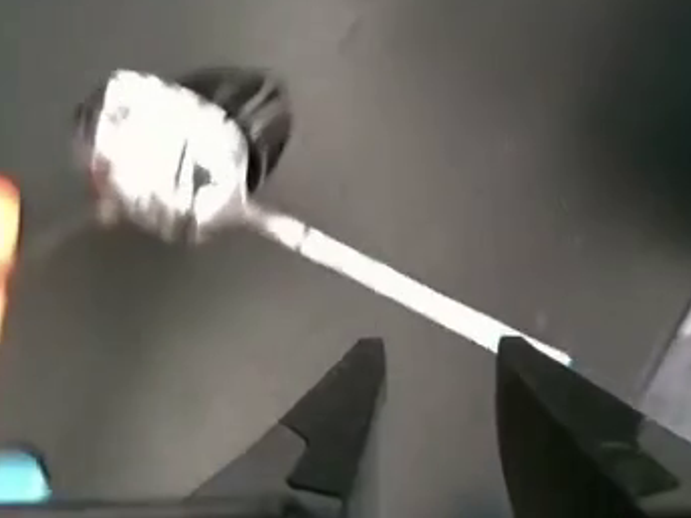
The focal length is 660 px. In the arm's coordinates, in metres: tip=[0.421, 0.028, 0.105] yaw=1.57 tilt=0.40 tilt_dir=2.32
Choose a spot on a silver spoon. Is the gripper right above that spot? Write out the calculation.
Silver spoon: pixel (166, 150)
Spot straight below the gripper: (307, 301)
Error right in the picture ≈ -0.042 m
Error up in the picture ≈ 0.046 m
Picture right, in the arm's axes = (cos(yaw), sin(yaw)) = (cos(1.57), sin(1.57)) = (0.001, 1.000)
Picture up, in the arm's axes = (-sin(yaw), cos(yaw)) = (-1.000, 0.001)
Move = error right × picture right + error up × picture up = -0.042 × (0.001, 1.000) + 0.046 × (-1.000, 0.001) = (-0.046, -0.042) m
New position = tip + move = (0.421, 0.028) + (-0.046, -0.042) = (0.375, -0.014) m
Length of the move = √((-0.046)² + (-0.042)²) = 0.062 m
Lined up (within 0.02 m)? 0.062 ≥ 0.02, so no
